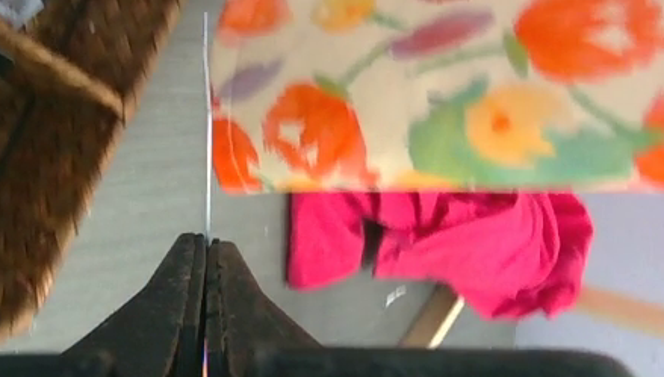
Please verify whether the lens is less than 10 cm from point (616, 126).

No.

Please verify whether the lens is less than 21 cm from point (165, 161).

No.

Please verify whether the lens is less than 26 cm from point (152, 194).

No.

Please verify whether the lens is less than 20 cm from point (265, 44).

No.

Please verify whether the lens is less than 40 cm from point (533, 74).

Yes.

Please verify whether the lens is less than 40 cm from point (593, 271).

No.

